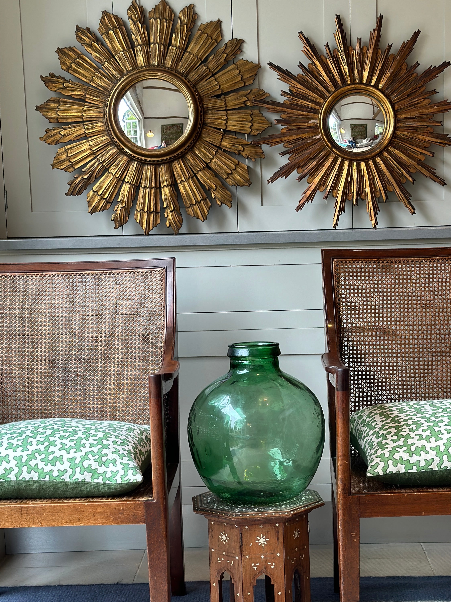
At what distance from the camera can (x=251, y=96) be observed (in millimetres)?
2194

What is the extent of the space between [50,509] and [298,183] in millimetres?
1327

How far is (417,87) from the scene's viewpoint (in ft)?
7.12

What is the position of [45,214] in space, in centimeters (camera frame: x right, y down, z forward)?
(-61, -29, 229)

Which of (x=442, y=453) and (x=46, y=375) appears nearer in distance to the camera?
(x=442, y=453)

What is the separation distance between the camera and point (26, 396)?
6.10 feet

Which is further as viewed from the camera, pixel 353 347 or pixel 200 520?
pixel 200 520

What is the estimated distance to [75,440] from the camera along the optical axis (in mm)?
1467

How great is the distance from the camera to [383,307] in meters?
1.87

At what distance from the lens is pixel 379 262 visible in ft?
6.18

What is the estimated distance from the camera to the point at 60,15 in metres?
2.24

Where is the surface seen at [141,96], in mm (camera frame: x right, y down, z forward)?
(-269, -658, 2202)

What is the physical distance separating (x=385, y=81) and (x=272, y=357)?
110 centimetres

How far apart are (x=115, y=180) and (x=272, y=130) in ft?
1.78

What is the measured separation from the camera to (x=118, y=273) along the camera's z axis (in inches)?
74.6

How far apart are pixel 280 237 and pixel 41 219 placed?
82 cm

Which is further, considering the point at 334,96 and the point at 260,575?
the point at 334,96

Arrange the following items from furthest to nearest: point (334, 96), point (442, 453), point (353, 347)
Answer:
point (334, 96) → point (353, 347) → point (442, 453)

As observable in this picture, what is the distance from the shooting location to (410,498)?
4.53 ft

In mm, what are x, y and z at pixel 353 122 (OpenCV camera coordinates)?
(416, -581, 2194)

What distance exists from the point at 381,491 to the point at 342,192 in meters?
1.09

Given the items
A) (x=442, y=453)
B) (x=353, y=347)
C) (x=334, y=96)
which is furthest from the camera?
(x=334, y=96)

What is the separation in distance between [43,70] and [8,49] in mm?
129
